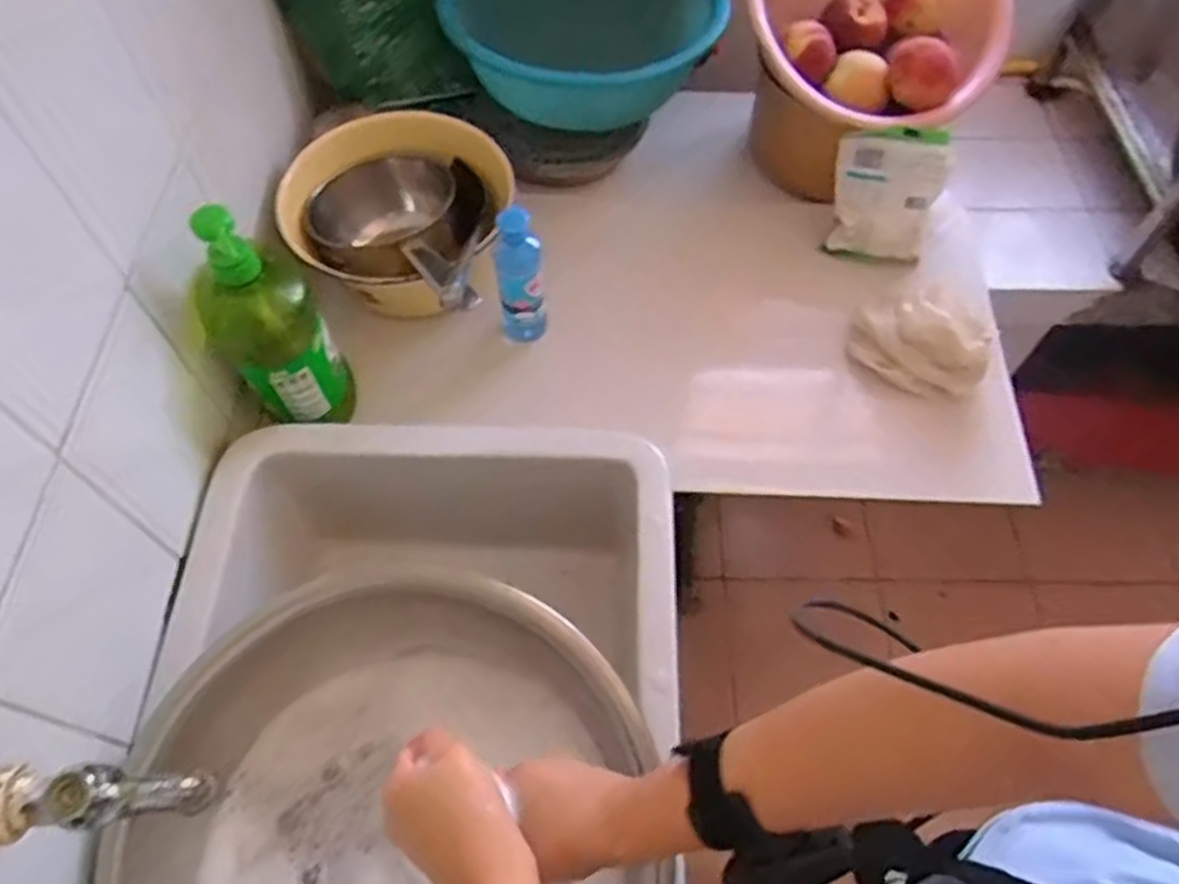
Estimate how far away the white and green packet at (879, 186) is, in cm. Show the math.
Edge pixels: (891, 127), (891, 260)
Physical size ~ 14.4 cm
Size in pixels = 260 - 127 = 133 px
Focal length ~ 790 px
Distance = focal length * physical size / size in pixels = 790 * 14.4 / 133 = 85.5 cm
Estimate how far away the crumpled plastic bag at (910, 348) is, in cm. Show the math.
Edge pixels: (846, 341), (991, 341)
Physical size ~ 15.0 cm
Size in pixels = 991 - 846 = 145 px
Distance = focal length * physical size / size in pixels = 790 * 15.0 / 145 = 81.7 cm
